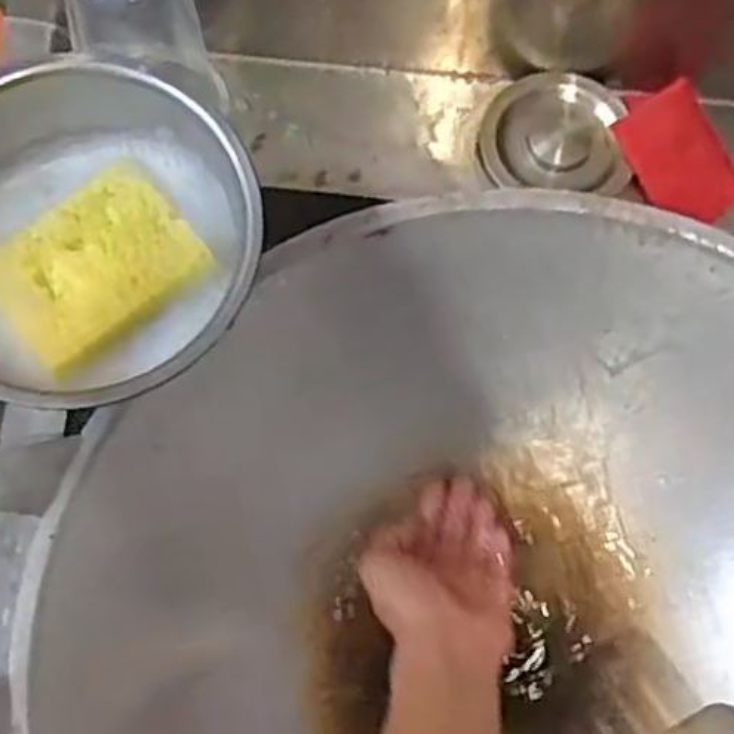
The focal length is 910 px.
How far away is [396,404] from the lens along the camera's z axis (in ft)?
1.90

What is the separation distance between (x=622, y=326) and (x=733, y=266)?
72mm

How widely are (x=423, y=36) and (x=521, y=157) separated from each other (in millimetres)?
99

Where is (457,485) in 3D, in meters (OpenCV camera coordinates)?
(0.058, 0.077, 0.586)

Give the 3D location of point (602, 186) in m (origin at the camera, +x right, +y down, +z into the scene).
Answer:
(0.134, -0.102, 0.545)

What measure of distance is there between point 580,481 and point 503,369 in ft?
0.29

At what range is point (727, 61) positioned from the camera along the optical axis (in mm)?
543

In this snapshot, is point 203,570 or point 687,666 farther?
point 687,666

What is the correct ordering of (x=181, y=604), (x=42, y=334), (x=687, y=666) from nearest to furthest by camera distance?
1. (x=42, y=334)
2. (x=181, y=604)
3. (x=687, y=666)

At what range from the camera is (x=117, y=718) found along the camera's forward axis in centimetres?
45.4

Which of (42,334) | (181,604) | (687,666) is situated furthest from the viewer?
(687,666)

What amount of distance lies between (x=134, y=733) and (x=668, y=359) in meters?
0.38

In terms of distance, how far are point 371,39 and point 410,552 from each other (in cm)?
31.3

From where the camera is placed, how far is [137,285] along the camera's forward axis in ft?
1.46

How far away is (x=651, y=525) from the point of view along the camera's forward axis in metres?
0.59

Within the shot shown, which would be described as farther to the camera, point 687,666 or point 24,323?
point 687,666

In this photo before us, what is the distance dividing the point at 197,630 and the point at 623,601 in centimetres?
27.5

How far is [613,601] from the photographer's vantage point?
59.0 cm

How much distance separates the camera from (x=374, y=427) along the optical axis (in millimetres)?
577

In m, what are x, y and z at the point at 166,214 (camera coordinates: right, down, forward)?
(-0.103, -0.078, 0.467)

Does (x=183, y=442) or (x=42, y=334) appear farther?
(x=183, y=442)

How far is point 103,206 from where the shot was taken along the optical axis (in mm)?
471

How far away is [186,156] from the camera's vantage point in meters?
0.48
